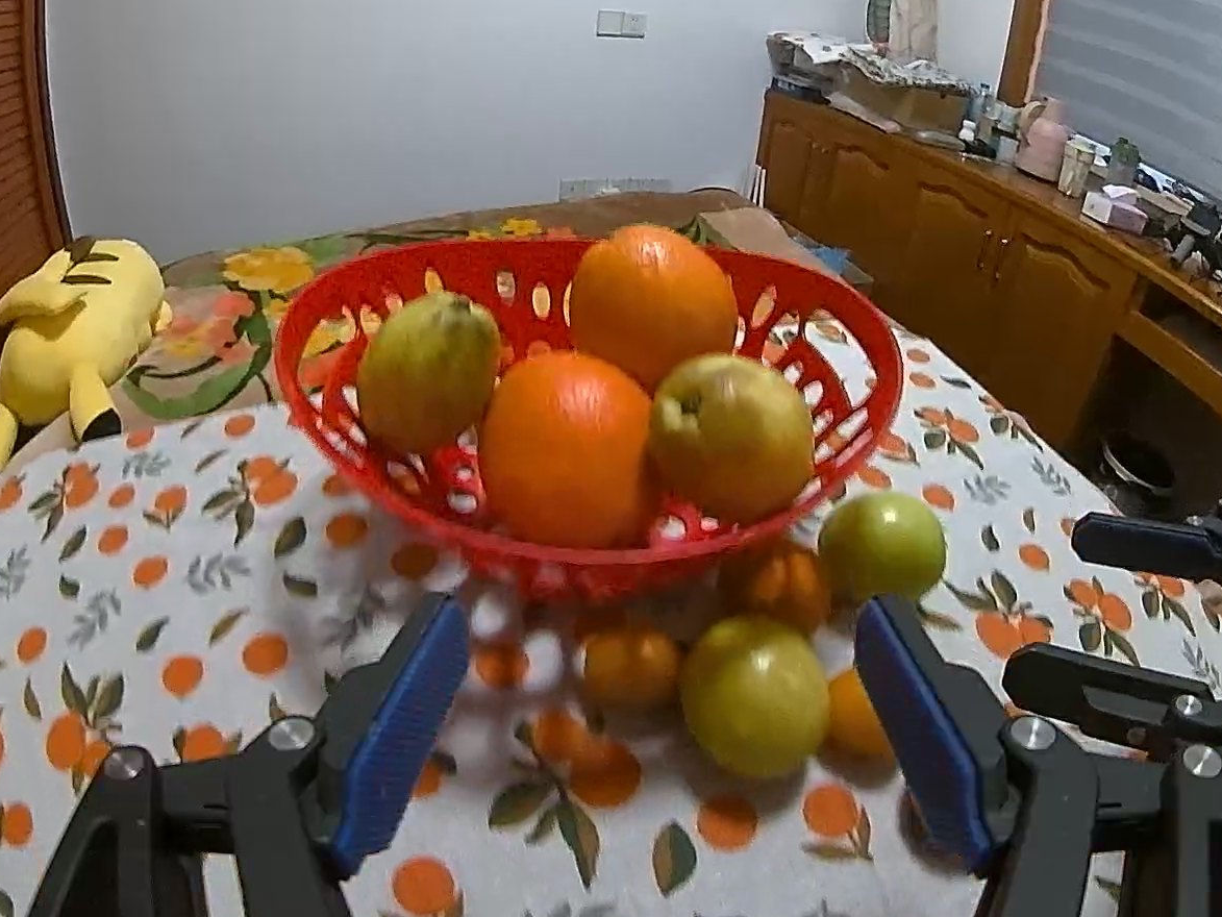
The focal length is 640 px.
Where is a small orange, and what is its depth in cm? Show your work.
Location: (650, 298)
Edge pixels: (573, 341), (720, 268)
Size in the image = sqrt((720 - 573)^2 + (341 - 268)^2) = 164 px
Physical size ≈ 7.6 cm
Depth = focal length * physical size / size in the image = 640 * 7.6 / 164 = 29.7 cm
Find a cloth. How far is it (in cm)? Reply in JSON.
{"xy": [170, 590], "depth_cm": 22.1}
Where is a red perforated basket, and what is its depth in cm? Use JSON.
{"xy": [523, 279], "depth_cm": 34.0}
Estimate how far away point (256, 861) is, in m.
0.048
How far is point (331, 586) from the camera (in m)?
0.245
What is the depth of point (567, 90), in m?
1.881
